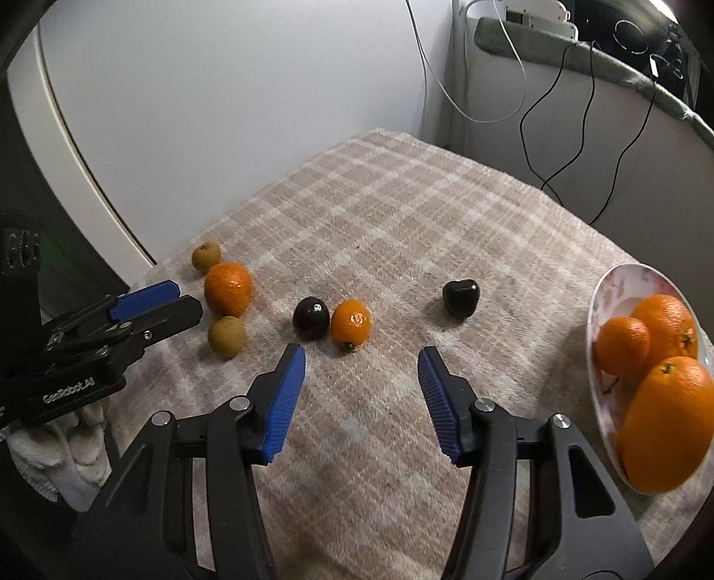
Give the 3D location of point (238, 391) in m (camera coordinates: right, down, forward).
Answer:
(-0.077, 0.069, 0.154)

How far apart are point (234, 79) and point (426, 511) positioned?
38.4cm

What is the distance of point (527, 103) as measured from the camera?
1.152 ft

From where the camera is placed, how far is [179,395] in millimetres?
151

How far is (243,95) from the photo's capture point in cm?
22.6

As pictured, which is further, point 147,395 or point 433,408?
point 147,395

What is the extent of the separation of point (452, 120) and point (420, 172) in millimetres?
379

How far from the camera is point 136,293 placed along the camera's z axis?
151 mm

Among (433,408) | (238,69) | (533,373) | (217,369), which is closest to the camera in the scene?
(433,408)

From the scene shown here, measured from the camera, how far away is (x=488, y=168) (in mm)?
271

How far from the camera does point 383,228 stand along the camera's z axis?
0.228 meters

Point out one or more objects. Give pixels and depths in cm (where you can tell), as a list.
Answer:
- white bowl (624, 281)
- plum (312, 317): 16.6 cm
- mandarin (350, 321): 16.0 cm

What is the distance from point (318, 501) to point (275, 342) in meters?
0.104

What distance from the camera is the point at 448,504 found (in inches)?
4.04

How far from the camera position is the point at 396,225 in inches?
8.97

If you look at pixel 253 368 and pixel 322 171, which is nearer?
pixel 253 368

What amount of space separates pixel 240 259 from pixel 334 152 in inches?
7.44

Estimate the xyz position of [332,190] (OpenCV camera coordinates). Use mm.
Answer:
(-27, -93, 269)
